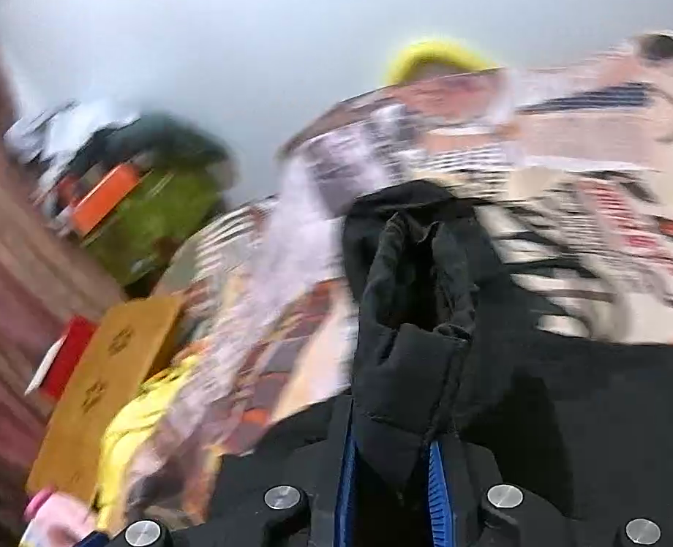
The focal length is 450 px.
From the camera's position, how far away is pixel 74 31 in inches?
58.65

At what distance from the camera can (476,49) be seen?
123.8 centimetres

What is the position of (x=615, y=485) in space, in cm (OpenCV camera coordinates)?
(14.9, 11.5, 18.9)

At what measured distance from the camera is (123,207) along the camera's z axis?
148.4 centimetres

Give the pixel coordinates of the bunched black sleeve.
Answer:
[413, 343]

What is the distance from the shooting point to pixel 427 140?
657 millimetres

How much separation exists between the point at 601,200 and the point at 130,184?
4.800 feet

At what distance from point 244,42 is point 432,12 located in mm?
650

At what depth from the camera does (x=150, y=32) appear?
1.453m

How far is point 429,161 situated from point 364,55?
3.006 feet

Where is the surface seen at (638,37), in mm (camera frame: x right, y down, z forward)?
(478, -402, 542)

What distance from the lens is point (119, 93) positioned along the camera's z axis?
5.533ft

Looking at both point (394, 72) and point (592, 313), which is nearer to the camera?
point (592, 313)

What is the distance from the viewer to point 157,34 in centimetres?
145.3

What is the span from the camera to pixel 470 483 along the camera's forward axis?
8.3 cm

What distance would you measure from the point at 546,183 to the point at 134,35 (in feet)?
5.431

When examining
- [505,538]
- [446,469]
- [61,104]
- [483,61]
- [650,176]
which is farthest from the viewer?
[61,104]

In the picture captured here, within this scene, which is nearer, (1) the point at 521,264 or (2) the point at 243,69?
(1) the point at 521,264
